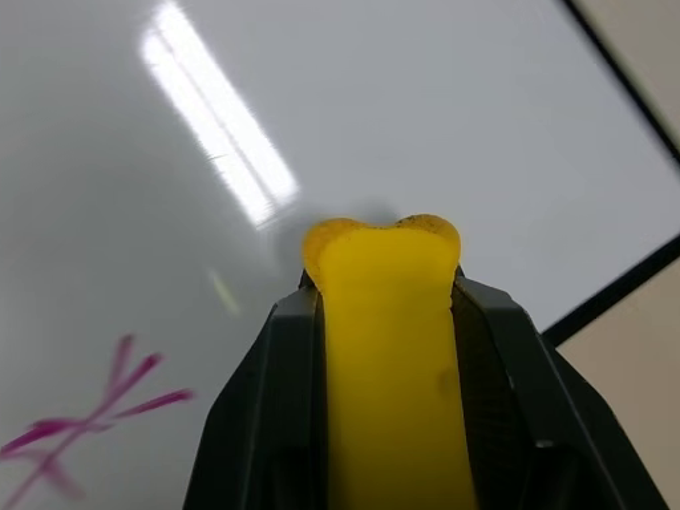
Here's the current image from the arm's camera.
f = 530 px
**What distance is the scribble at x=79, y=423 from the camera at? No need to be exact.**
4 inches

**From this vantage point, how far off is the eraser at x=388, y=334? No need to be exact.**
3 inches

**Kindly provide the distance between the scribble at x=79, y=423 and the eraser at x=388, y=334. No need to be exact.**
3 inches

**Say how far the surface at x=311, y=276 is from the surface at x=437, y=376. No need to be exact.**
1 inch

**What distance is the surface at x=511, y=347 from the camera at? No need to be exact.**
3 inches

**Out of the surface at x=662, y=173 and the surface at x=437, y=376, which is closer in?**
The surface at x=437, y=376

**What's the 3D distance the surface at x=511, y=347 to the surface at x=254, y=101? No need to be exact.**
3 inches

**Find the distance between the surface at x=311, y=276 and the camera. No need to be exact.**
4 inches

